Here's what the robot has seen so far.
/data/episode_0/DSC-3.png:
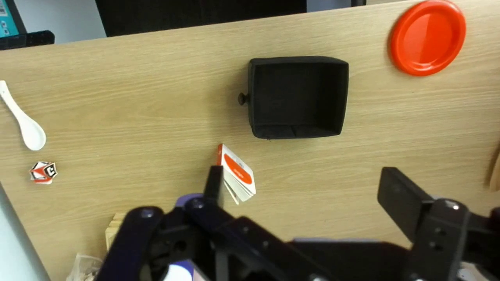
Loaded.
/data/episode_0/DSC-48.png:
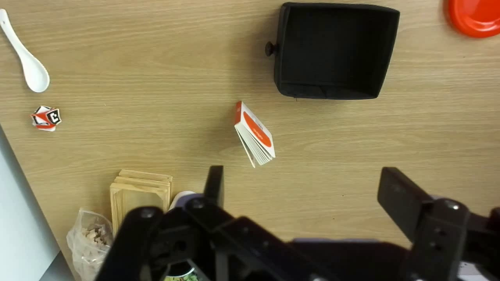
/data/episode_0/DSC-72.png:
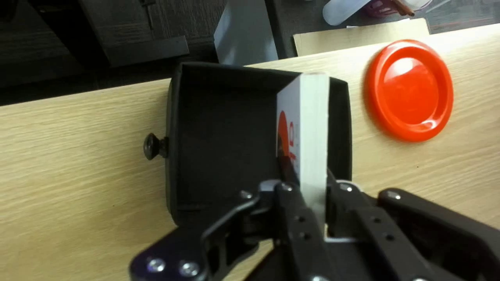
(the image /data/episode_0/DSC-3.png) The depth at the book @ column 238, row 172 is 21 inches.
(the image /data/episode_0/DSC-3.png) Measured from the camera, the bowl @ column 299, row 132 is 21 inches away.
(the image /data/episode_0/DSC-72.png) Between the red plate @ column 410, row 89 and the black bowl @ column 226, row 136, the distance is 10 inches.
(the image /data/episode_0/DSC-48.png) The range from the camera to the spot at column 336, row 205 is 26 inches.
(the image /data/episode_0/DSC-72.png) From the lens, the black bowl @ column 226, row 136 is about 12 inches away.
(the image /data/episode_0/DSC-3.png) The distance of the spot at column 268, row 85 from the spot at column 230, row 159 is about 6 inches.
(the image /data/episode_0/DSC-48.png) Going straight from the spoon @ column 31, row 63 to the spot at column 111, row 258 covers 22 inches.
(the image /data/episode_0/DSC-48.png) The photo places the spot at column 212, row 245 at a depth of 4 inches.
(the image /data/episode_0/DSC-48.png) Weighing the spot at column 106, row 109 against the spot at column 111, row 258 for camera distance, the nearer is the spot at column 111, row 258.
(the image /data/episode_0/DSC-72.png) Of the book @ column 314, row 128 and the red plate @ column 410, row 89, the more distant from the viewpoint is the red plate.
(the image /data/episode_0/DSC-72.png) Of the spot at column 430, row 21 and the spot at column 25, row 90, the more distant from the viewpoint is the spot at column 430, row 21.
